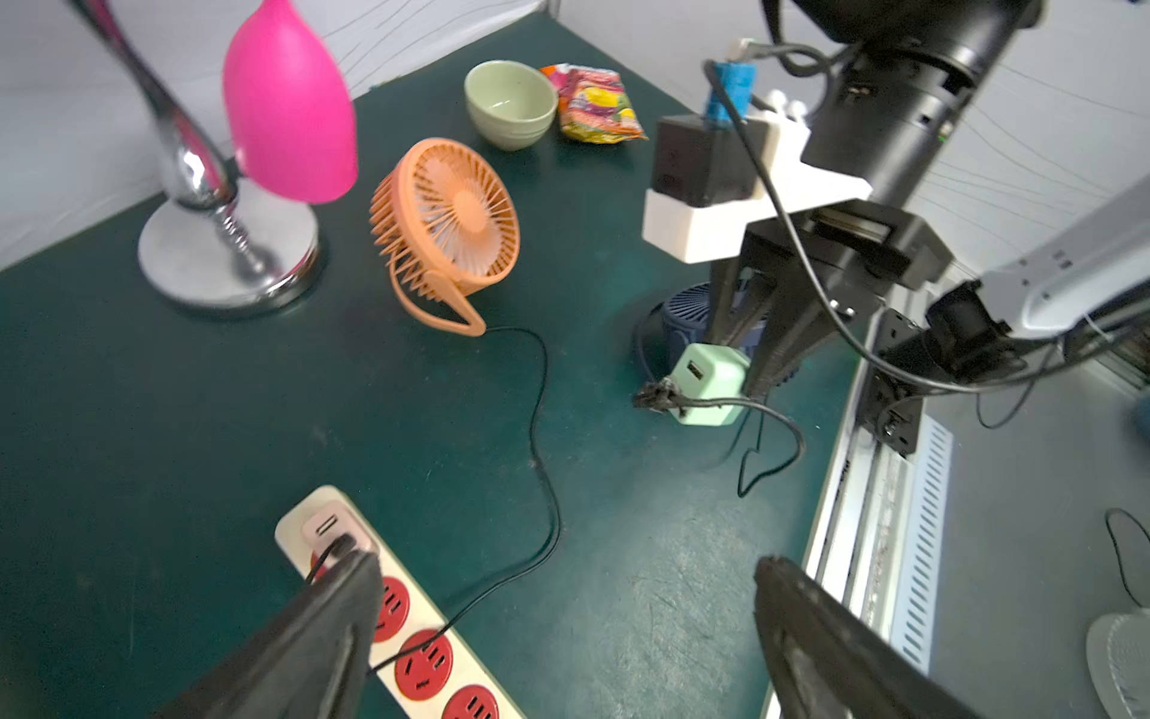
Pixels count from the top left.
- Taking image rows numbered from the top, is the row of the snack packet located at [596, 115] minus the row of the cream power strip positive or negative?
[A] negative [B] positive
- A
- A laser rangefinder at the camera fires one pulse that strikes both the cream power strip and the snack packet located at [596, 115]. Does the reflection off the cream power strip come back earlier?
[A] no [B] yes
- B
- Using a camera frame where z increases straight out from the lens, is the z value of the snack packet located at [596, 115] smaller than that of the cream power strip?
[A] yes [B] no
- B
